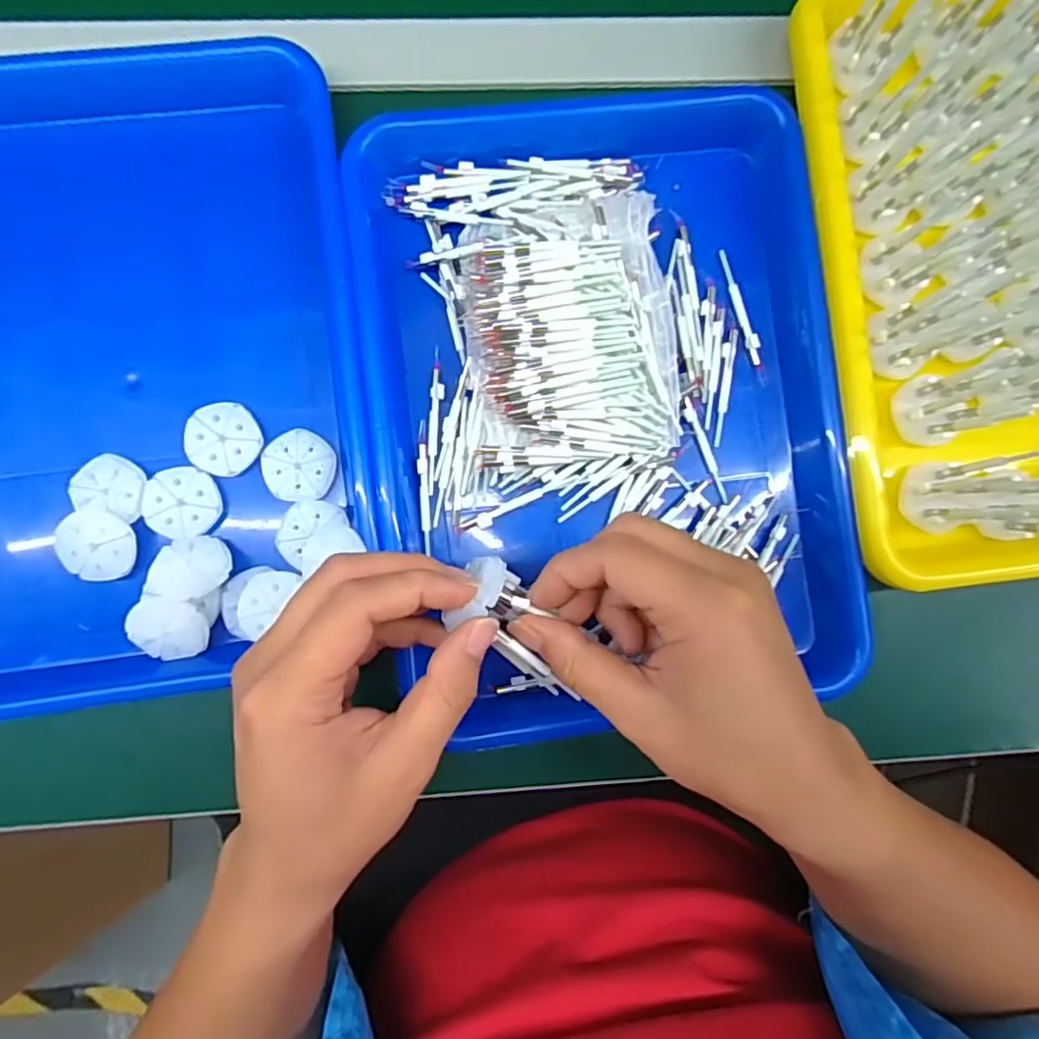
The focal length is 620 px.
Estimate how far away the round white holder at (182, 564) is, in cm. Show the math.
Edges: (148, 568), (232, 568)
Physical size ≈ 4.3 cm
Size in pixels = 232 − 148 = 84 px
Distance from the camera = focal length × physical size ÷ size in pixels = 620 × 4.3 ÷ 84 = 31.7 cm
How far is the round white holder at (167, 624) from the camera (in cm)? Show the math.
Edges: (124, 629), (210, 629)
Physical size ≈ 4.4 cm
Size in pixels = 210 − 124 = 86 px
Distance from the camera = focal length × physical size ÷ size in pixels = 620 × 4.4 ÷ 86 = 31.7 cm
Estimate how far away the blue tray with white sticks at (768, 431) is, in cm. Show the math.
Edges: (510, 105), (601, 732)
Physical size ≈ 33.8 cm
Size in pixels = √((601 − 510)² + (732 − 105)²) = 634 px
Distance from the camera = focal length × physical size ÷ size in pixels = 620 × 33.8 ÷ 634 = 33.1 cm
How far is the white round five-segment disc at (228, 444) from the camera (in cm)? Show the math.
Edges: (183, 439), (264, 439)
Physical size ≈ 4.3 cm
Size in pixels = 264 − 183 = 81 px
Distance from the camera = focal length × physical size ÷ size in pixels = 620 × 4.3 ÷ 81 = 32.9 cm
